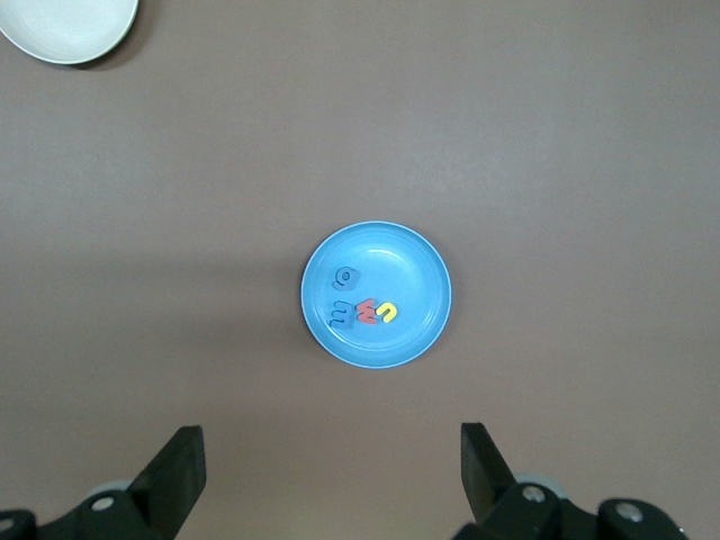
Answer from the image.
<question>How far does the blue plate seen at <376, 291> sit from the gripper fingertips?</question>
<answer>About 16.8 inches.</answer>
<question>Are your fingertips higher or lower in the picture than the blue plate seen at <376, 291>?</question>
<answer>Lower.</answer>
